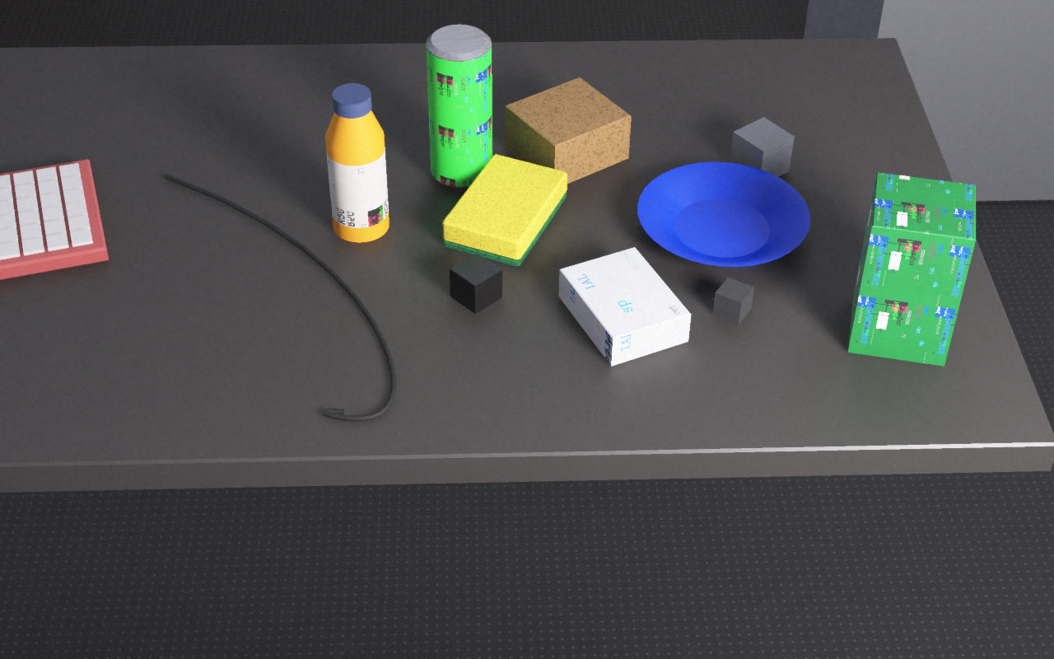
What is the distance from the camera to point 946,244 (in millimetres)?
1134

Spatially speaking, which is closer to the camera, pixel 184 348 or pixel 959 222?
pixel 959 222

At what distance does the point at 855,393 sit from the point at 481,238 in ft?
1.053

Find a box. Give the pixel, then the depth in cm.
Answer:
(568, 129), 135.7 cm

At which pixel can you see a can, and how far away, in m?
(459, 104), 1.308 m

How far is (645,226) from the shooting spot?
130.1cm

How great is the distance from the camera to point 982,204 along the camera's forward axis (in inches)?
94.73

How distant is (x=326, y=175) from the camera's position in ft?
4.536

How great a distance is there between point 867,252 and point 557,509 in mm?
857

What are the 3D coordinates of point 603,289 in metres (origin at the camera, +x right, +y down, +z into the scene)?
(0.058, -0.031, 1.226)

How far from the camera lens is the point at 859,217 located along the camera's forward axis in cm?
134.5

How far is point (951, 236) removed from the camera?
112.9 centimetres

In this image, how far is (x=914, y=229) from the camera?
1.134 meters

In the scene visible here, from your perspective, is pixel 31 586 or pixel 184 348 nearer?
pixel 184 348

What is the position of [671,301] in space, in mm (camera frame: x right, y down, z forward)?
(110, -21, 1216)

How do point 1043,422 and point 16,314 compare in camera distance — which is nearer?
point 1043,422

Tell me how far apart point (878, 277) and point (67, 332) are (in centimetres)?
61.2

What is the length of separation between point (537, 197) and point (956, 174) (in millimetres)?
1233

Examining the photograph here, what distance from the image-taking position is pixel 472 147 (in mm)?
1338
